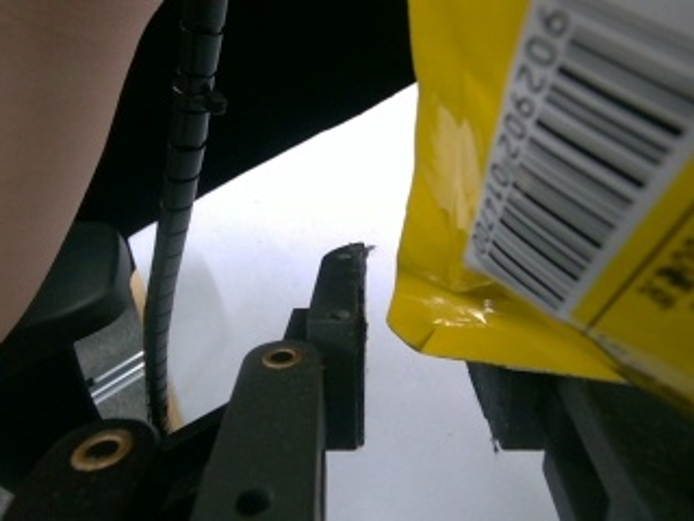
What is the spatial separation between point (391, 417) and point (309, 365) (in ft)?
0.508

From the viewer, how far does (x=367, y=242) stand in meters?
0.296

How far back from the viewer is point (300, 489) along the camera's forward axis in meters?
0.052

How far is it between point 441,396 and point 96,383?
1.186 meters

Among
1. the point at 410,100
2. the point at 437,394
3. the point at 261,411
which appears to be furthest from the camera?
the point at 410,100

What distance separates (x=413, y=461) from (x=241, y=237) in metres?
0.202

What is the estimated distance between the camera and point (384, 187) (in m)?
0.329

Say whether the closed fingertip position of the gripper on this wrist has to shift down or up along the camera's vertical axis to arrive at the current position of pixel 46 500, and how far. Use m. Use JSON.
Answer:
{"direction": "down", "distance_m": 0.021}

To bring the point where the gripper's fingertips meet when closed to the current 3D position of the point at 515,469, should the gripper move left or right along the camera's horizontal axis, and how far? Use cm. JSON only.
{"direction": "right", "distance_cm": 5.1}

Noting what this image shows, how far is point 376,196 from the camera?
326mm

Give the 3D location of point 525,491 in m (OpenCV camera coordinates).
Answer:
(0.069, 0.089, 0.176)

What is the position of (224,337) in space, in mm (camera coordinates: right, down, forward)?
(-71, 45, 281)

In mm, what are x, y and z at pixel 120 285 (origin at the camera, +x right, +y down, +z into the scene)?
(-115, 13, 248)

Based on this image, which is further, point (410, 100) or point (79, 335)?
point (410, 100)

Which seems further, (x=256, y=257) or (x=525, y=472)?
(x=256, y=257)

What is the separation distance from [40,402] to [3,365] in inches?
2.24

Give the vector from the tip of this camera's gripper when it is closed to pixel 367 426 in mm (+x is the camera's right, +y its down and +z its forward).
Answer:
(-6, 69, 103)

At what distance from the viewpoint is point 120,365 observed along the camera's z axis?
1.200 meters

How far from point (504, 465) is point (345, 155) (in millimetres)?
258

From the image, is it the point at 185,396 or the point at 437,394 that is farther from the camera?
the point at 185,396

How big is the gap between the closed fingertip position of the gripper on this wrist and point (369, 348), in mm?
137

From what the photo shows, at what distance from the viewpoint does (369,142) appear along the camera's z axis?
37.5 centimetres

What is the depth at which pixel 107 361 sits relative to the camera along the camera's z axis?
1.224m

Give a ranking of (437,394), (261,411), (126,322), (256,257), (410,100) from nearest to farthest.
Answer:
1. (261,411)
2. (437,394)
3. (256,257)
4. (410,100)
5. (126,322)

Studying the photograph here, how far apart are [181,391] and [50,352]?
6.5 centimetres

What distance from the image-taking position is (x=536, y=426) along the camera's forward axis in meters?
0.075

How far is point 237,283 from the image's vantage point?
1.015 ft
